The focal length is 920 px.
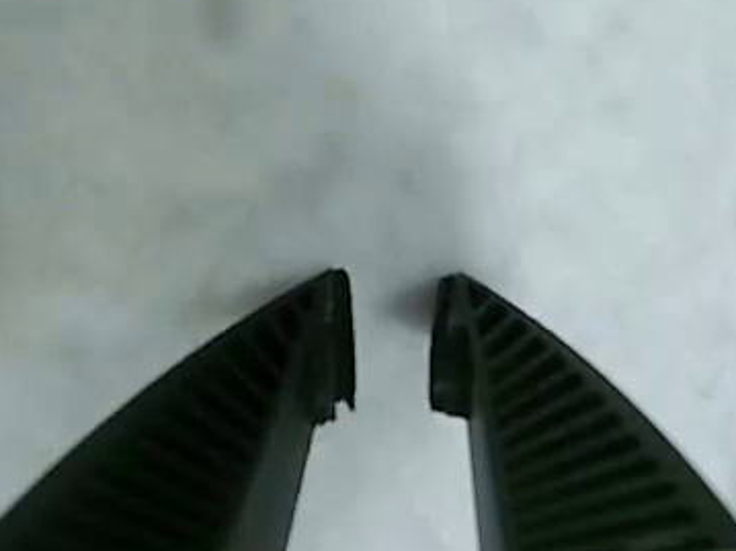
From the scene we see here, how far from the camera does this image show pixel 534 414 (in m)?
0.101

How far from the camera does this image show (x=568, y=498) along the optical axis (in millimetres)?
90

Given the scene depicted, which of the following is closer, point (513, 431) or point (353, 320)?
point (513, 431)

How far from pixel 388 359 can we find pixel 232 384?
2.8 cm

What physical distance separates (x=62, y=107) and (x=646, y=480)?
0.260ft

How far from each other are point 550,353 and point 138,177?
0.181 ft

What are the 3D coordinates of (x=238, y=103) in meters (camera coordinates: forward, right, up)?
(0.112, -0.016, 0.021)

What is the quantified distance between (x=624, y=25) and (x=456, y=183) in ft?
0.092

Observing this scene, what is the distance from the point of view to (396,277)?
4.79 inches

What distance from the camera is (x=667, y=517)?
0.088 metres

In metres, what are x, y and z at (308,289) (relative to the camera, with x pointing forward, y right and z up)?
(0.116, -0.007, -0.002)

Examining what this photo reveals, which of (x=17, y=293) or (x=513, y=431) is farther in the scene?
(x=17, y=293)

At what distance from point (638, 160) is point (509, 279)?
0.023m

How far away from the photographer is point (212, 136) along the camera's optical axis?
11.4cm

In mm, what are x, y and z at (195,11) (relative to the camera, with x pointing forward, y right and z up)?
(108, -20, 31)

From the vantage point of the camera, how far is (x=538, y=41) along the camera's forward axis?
4.28 inches

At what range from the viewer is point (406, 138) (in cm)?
11.4

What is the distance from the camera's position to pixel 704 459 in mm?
133

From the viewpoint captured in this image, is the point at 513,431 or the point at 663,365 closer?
the point at 513,431

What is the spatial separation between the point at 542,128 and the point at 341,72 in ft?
0.085

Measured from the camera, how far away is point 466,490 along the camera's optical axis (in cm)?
13.5
